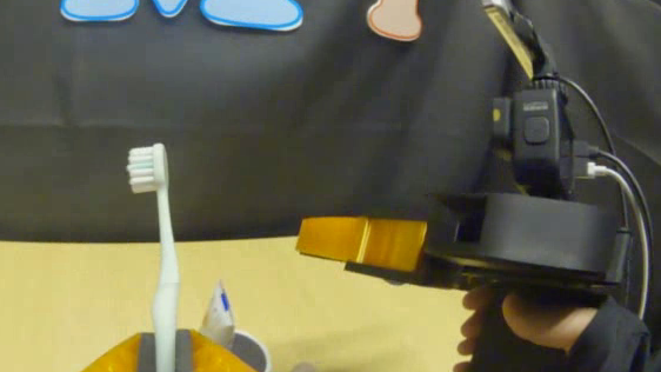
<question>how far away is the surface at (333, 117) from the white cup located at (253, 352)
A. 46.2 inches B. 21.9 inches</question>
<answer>B</answer>
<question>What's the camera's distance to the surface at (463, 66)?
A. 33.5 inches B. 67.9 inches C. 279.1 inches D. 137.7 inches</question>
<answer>A</answer>
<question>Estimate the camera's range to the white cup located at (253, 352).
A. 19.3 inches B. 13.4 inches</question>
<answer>B</answer>
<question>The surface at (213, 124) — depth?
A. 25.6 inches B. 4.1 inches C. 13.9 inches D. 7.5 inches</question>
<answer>A</answer>
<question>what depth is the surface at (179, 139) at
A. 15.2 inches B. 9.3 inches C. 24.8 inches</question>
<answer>C</answer>
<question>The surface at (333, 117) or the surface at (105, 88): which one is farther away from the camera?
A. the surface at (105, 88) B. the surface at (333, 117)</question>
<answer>B</answer>
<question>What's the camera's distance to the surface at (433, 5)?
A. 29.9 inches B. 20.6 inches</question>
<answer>A</answer>
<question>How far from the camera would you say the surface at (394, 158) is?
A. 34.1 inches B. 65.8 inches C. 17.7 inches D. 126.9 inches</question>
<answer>A</answer>
